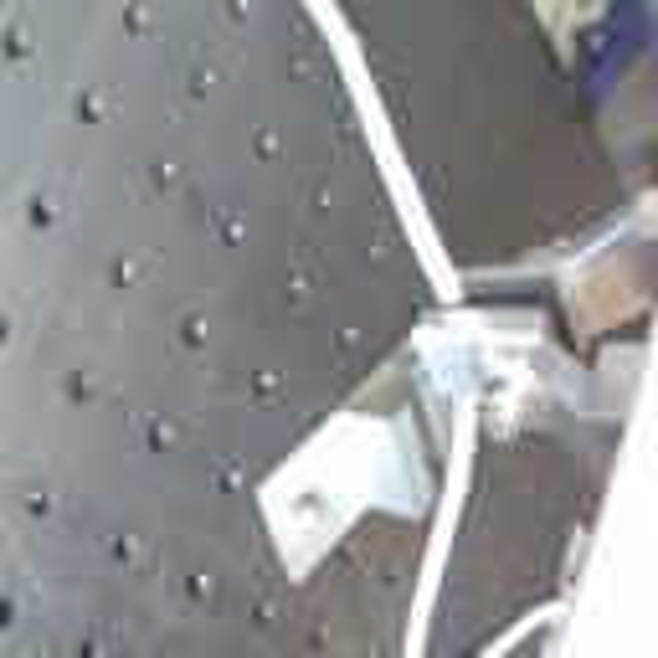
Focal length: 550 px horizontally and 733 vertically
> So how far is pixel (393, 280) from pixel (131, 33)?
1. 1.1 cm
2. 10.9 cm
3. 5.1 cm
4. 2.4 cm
2
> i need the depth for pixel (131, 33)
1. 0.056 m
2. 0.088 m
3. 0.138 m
3
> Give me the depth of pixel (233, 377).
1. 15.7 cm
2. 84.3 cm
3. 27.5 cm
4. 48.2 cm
1
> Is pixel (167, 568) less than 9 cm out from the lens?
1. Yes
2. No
2
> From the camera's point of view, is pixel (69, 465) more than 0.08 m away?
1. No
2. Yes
2
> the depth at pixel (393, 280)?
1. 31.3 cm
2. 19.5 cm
2
